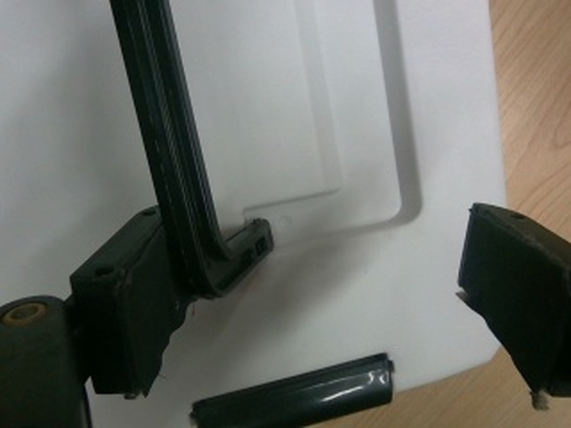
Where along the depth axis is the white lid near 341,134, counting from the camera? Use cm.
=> 12.6 cm
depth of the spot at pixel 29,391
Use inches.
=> 2.0 in
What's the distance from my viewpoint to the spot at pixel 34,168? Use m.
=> 0.115 m
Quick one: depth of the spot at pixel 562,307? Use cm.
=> 6.6 cm
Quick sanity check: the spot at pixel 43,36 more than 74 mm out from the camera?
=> yes
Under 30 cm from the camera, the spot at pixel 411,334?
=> yes
